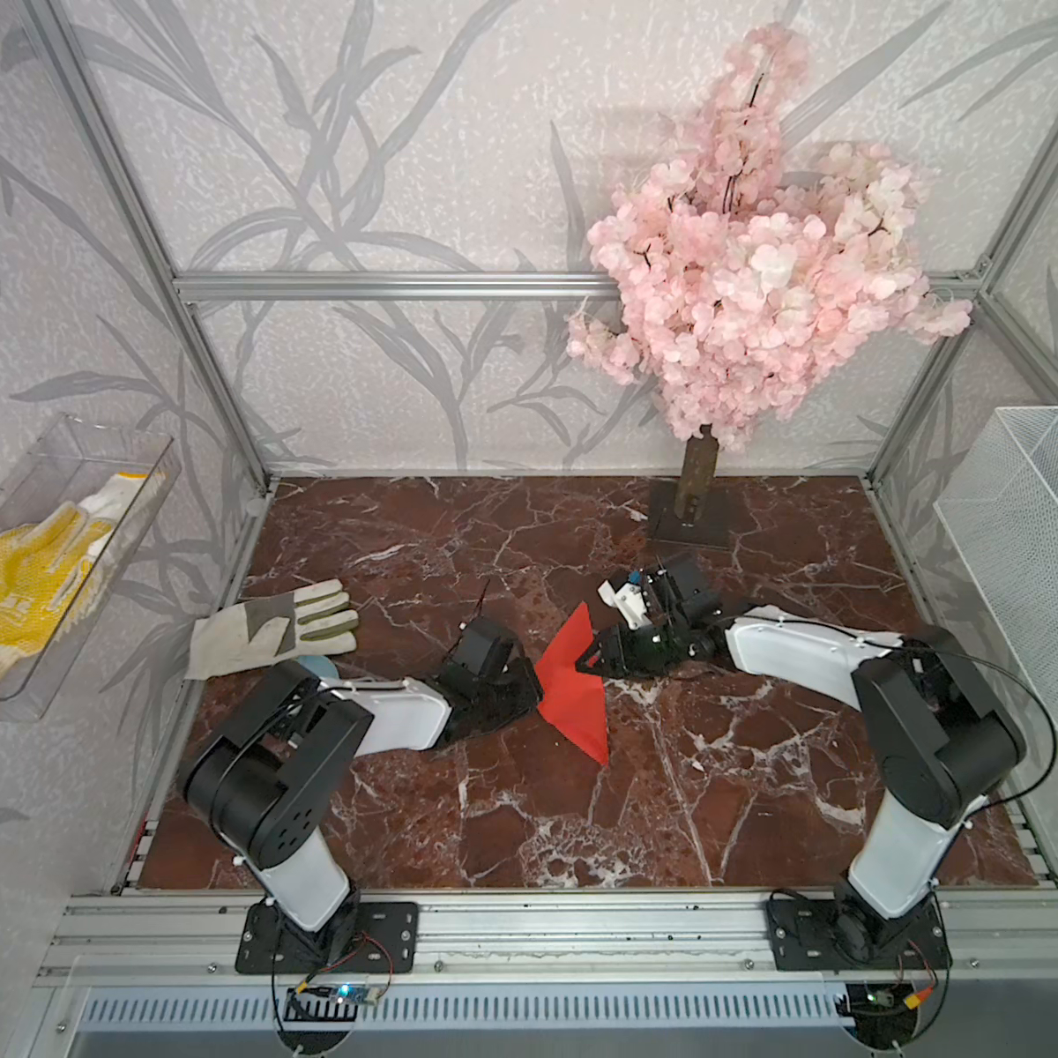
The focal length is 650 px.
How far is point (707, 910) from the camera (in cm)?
78.0
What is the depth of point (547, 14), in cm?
73.5
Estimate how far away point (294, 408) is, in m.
1.159
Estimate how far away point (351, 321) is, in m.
1.029
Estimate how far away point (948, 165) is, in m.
0.854
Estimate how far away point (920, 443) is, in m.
1.166
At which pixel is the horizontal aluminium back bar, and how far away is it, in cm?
(197, 287), 95.4 cm
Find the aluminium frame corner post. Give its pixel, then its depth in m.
(60, 15), 0.718 m
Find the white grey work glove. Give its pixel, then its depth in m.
(316, 620), 1.019 m
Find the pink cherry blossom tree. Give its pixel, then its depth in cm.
(748, 280), 61.0 cm
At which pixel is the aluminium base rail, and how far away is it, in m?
(100, 940), 0.769 m
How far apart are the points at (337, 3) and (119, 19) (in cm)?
24.8
